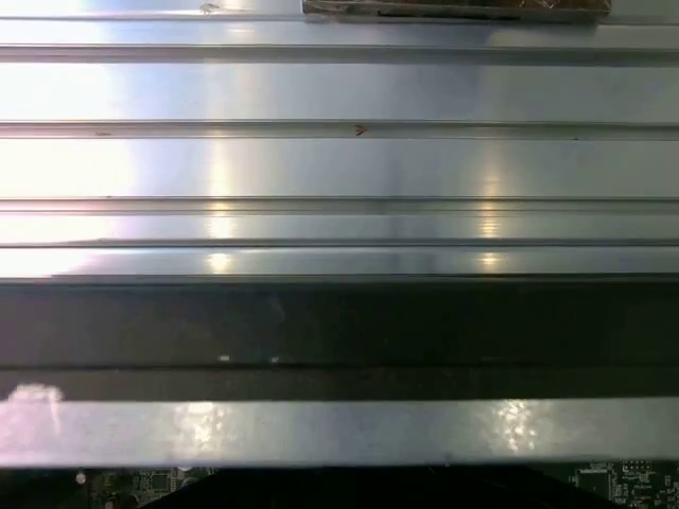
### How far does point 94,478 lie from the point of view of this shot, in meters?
approx. 0.186 m

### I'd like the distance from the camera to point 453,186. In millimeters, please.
approx. 220 mm

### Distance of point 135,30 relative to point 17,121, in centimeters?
approx. 7.6 cm

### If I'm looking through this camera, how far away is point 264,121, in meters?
approx. 0.217 m

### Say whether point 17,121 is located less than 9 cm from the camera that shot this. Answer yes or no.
no

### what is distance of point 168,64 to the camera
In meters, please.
approx. 0.216 m

